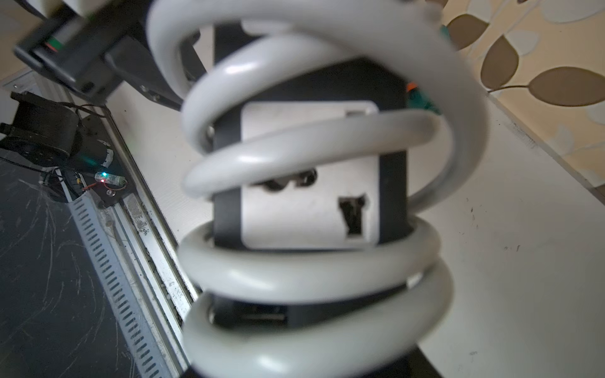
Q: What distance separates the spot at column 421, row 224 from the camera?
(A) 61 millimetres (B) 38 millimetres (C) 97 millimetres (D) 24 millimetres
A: (A)
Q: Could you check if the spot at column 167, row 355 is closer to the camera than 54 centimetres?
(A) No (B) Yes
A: (B)
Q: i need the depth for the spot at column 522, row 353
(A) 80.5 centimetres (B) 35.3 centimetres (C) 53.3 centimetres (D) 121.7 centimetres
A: (B)
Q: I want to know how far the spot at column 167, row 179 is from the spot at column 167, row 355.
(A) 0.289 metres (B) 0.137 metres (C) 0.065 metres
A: (A)
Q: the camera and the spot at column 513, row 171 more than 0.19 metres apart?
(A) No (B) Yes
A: (B)
